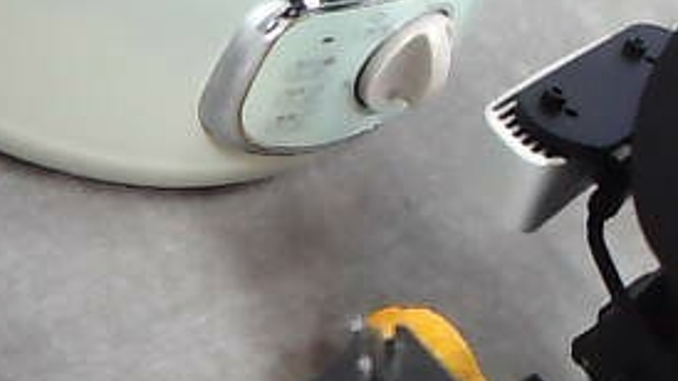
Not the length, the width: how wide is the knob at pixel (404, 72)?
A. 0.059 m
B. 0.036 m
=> B.
